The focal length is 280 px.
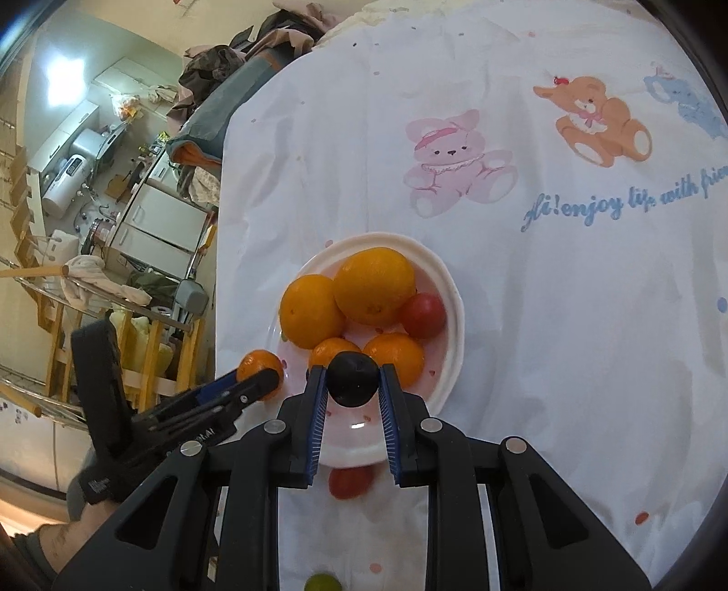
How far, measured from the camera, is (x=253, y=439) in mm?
69

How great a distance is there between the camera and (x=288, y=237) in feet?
1.096

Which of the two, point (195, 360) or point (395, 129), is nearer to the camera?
point (395, 129)

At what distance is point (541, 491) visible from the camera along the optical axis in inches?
1.86

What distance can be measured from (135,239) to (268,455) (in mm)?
2520

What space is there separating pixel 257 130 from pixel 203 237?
2.236 meters

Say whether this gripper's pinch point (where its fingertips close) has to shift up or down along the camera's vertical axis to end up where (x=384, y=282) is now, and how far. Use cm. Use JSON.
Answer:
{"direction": "up", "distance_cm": 5.0}

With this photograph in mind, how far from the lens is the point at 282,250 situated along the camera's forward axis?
0.330m

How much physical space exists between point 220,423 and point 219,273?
32.0 cm

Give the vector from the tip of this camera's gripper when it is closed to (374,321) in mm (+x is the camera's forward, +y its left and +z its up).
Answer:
(75, -14, 23)

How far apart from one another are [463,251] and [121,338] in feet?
6.072

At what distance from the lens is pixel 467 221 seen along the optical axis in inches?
8.11

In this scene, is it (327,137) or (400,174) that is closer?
(400,174)

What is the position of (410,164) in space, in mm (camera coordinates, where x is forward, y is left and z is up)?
(261, -60, 143)

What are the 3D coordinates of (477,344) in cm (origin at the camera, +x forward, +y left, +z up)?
(17.2, -8.3, -2.8)

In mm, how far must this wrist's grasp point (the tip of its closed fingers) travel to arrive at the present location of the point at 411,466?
67

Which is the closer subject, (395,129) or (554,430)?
(554,430)

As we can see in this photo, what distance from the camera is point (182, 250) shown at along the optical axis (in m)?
2.124

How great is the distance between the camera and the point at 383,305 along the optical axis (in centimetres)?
19.4

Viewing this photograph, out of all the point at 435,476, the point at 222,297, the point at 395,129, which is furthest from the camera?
the point at 222,297

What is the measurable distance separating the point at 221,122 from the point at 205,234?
7.133 ft

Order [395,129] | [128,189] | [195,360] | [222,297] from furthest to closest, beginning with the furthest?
[128,189]
[195,360]
[222,297]
[395,129]

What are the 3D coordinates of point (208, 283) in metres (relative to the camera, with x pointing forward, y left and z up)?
(1.866, 1.065, 0.142)

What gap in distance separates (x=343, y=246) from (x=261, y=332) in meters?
0.131

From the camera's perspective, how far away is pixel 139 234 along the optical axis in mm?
1796

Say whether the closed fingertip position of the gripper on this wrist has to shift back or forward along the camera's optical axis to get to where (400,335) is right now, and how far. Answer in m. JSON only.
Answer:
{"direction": "forward", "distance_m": 0.057}

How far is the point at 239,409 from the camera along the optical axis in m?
0.167
